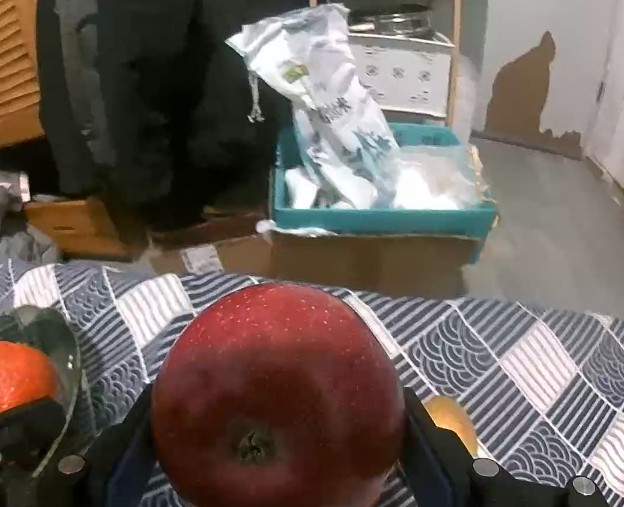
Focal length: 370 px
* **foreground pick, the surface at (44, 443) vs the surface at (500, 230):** The surface at (44, 443).
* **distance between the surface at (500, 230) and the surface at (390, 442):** 114.7 cm.
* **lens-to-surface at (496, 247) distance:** 100.0 cm.
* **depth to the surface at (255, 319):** 7.8 cm.
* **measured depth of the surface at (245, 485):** 6.5 cm.
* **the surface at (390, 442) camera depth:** 7.8 cm.
